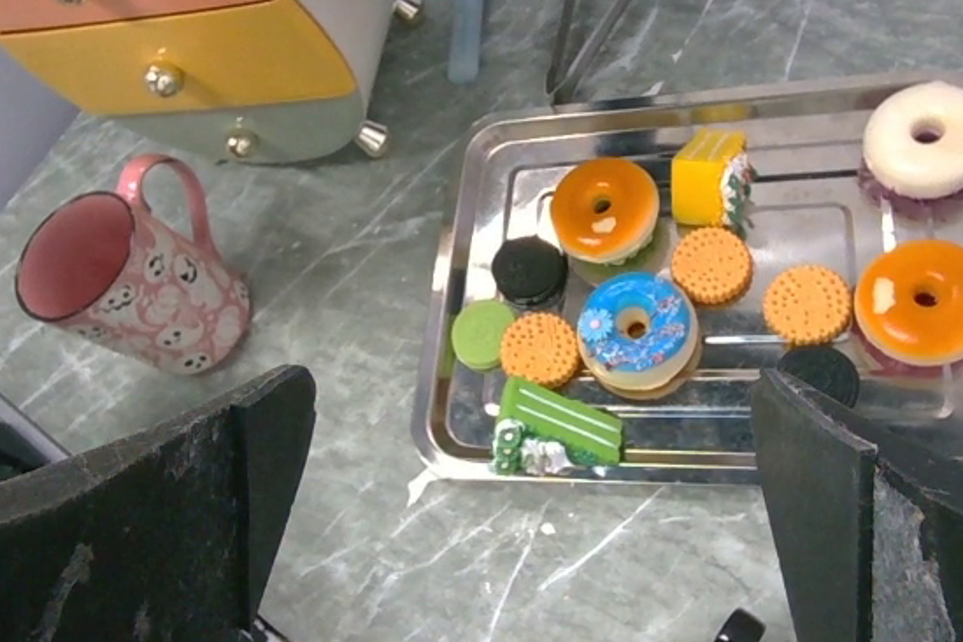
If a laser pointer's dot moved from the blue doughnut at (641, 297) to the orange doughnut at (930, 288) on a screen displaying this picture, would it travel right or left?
right
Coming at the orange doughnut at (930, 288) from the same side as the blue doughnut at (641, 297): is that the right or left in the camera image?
left
